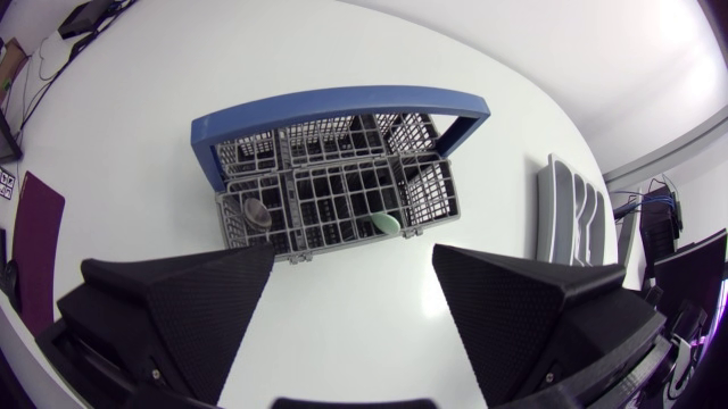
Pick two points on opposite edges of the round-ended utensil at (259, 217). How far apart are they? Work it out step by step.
Real size ≈ 2.9 cm
Edges: (243, 201), (270, 228)
Size in the image = √((270 - 243)² + (228 - 201)²) = 38 px
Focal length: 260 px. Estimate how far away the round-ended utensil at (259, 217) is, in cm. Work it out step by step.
Depth = focal length × real size / size in the image = 260 × 2.9 / 38 = 19.8 cm
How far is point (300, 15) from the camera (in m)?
0.439
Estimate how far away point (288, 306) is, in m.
0.288
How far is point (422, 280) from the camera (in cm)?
33.3
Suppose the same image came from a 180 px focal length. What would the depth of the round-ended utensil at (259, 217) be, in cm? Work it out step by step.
Depth = focal length × real size / size in the image = 180 × 2.9 / 38 = 13.7 cm
